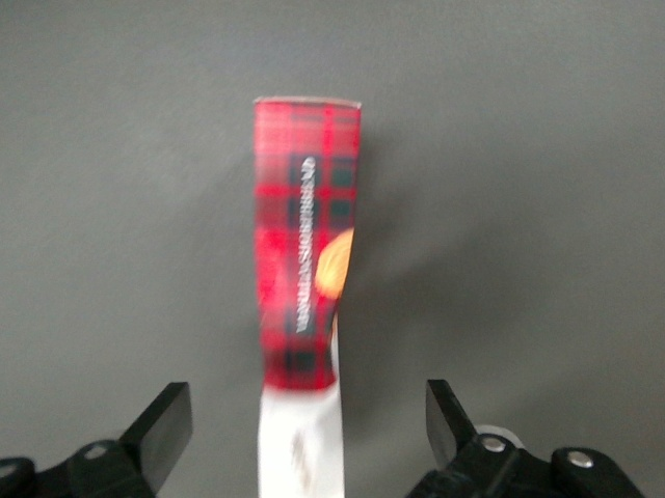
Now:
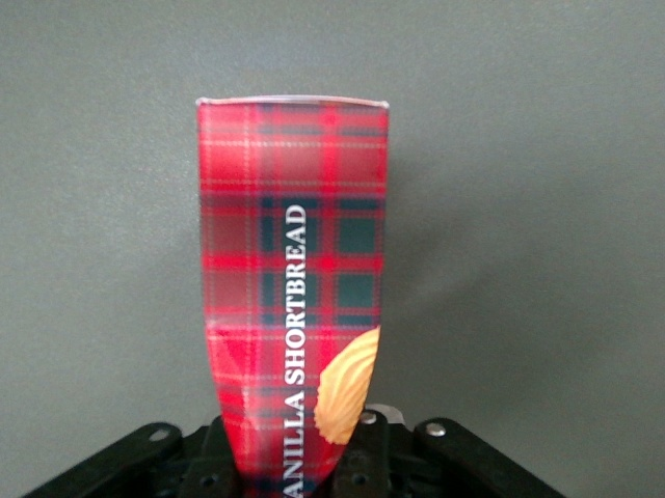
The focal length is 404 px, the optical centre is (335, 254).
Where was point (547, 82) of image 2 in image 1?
[490, 84]
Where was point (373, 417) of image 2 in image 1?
on the gripper
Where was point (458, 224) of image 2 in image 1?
[422, 186]
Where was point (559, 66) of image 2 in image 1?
[499, 73]
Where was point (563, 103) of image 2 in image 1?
[501, 99]
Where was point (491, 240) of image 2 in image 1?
[445, 199]
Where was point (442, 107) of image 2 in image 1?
[413, 99]
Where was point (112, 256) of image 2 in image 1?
[165, 201]
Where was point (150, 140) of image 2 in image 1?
[196, 114]
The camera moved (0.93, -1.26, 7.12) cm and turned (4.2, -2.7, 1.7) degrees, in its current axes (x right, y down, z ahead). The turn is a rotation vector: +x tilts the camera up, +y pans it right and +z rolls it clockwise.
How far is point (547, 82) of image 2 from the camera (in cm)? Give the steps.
Match in image 1: (490, 84)
Lens distortion: small
Corrected for the turn = (490, 84) rotated by (-4.2, 2.7, -1.7) degrees = (503, 110)
Disparity in x = 503 - 547 = -44 px
Pixels from centre = 503 - 335 = 168 px
Depth = (focal length × move right - pixels from centre × move ahead) / disparity = (404 × 0.93 - 168 × 7.12) / (-44) = (375.72 - 1196.16) / (-44) = -820.44 / (-44) = 18.6 cm
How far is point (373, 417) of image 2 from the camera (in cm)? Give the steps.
Match in image 1: it moves with the camera, so can't triangulate
Depth by eye ≈ 11.6 cm
